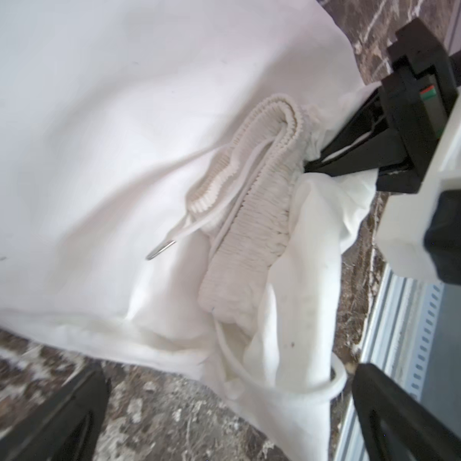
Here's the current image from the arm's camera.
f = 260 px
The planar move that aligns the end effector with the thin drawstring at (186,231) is 3 centimeters left and 1 centimeter up.
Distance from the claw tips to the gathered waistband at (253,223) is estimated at 10 centimeters.
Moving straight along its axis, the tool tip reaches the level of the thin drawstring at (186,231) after 10 centimeters.
